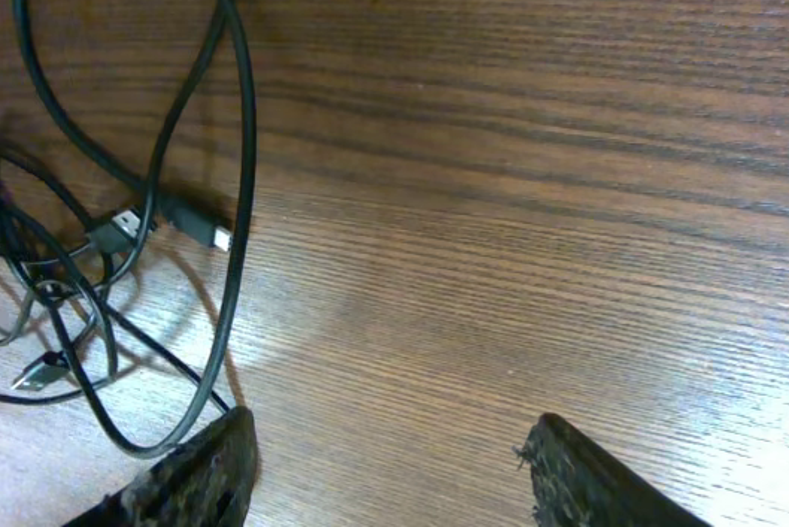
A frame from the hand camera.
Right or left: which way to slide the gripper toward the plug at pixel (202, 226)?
left

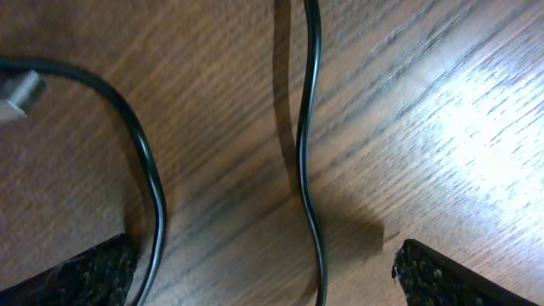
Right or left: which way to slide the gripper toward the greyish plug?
left

